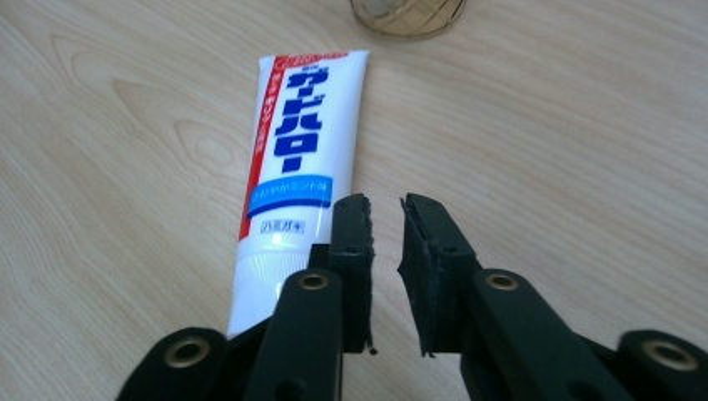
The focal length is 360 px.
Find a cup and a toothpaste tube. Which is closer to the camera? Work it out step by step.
Cup: at (399, 19), depth ≈ 20.2 cm
Toothpaste tube: at (311, 84), depth ≈ 17.4 cm
Compare the depths: 17.4 < 20.2
Closer to the camera: toothpaste tube
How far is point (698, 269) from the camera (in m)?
0.144
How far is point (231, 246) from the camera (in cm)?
16.3
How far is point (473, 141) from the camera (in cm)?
17.8
